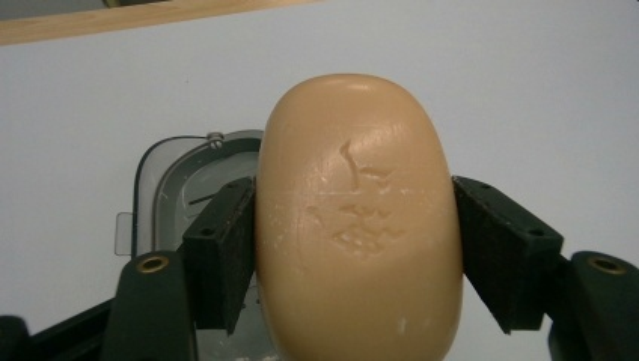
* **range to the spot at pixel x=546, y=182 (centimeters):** 26
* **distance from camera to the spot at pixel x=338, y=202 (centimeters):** 8
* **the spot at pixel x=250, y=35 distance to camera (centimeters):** 32
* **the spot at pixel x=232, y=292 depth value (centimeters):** 7
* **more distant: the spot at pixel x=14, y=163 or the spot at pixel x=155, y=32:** spot at pixel x=155, y=32
